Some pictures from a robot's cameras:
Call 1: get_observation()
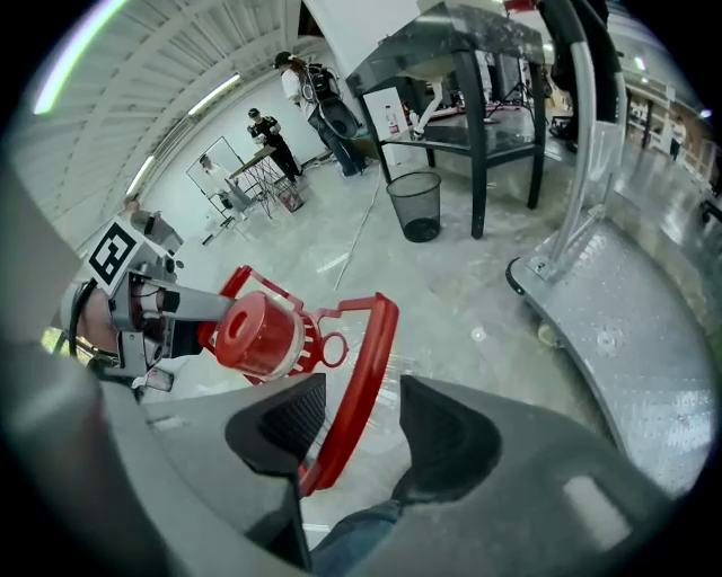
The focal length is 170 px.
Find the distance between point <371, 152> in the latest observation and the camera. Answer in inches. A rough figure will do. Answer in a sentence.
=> That's 71 inches.
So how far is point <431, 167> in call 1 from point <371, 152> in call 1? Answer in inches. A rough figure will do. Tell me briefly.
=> Approximately 39 inches.
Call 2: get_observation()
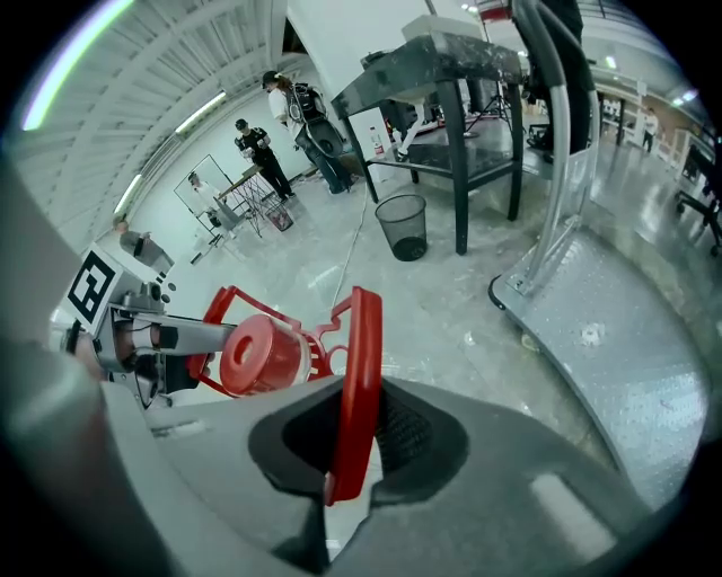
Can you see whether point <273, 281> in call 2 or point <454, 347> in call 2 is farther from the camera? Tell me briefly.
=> Point <273, 281> in call 2, I'd say.
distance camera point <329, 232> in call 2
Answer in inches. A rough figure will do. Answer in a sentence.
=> It's roughly 53 inches from the lens.
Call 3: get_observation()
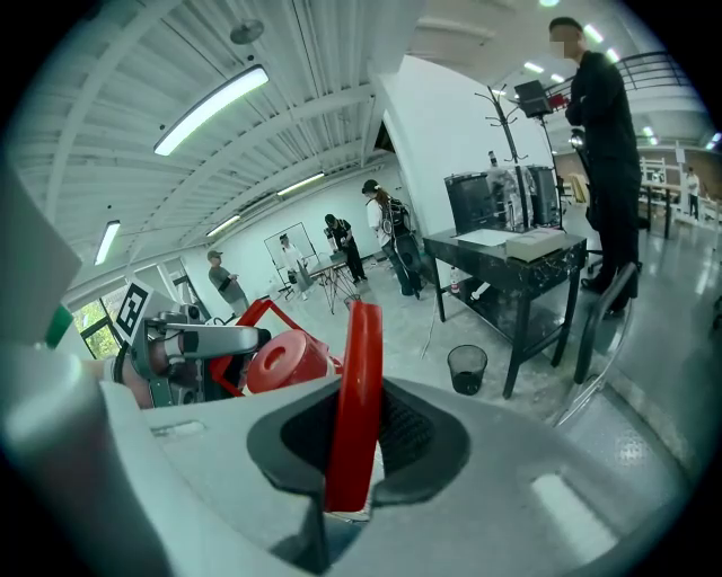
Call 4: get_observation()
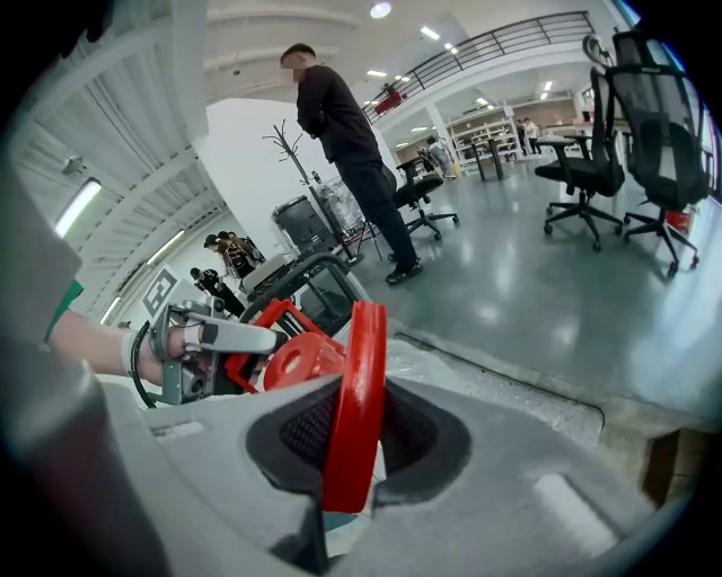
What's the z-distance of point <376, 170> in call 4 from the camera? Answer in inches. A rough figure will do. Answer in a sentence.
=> Its depth is about 33 inches.
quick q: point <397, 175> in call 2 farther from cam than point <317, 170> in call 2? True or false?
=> false
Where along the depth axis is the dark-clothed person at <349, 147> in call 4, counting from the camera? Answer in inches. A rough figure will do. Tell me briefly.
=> Around 30 inches.
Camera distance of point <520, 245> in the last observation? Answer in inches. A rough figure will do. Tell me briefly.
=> Looks like 36 inches.
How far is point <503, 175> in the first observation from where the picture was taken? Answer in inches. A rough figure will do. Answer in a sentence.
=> Point <503, 175> in the first observation sits about 28 inches away.
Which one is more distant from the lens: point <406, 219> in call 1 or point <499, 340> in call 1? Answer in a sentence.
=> That's point <406, 219> in call 1.
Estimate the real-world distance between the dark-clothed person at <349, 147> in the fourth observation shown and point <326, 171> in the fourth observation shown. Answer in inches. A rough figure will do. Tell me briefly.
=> About 90 inches.
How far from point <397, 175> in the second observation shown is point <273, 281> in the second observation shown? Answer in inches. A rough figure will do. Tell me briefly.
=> approx 65 inches
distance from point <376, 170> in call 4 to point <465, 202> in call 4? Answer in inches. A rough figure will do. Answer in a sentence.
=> I'd say 70 inches.
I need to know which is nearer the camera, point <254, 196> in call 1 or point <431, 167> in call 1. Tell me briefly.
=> Point <431, 167> in call 1.
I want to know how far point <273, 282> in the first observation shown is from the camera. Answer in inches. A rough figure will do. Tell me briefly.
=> Close to 43 inches.
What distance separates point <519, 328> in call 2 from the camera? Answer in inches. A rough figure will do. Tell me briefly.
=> Looks like 19 inches.
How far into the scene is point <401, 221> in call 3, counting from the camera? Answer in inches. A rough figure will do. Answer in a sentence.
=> That's 73 inches.
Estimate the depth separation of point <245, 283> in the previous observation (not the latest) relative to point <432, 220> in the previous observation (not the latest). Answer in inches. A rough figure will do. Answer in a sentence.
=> My estimate is 110 inches.
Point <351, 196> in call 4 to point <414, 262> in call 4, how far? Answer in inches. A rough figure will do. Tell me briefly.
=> About 77 inches, straight-line.
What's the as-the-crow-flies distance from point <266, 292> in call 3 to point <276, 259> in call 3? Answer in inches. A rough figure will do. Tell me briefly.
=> Estimated: 48 inches.
